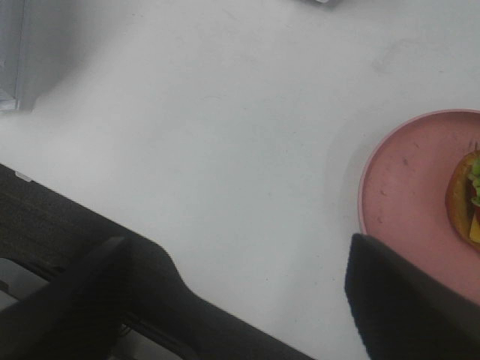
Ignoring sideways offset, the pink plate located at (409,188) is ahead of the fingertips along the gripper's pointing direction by nine inches.
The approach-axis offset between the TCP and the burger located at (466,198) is eight inches.
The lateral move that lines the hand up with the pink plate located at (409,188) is seven inches to the right.
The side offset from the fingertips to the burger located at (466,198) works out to eight inches to the right.
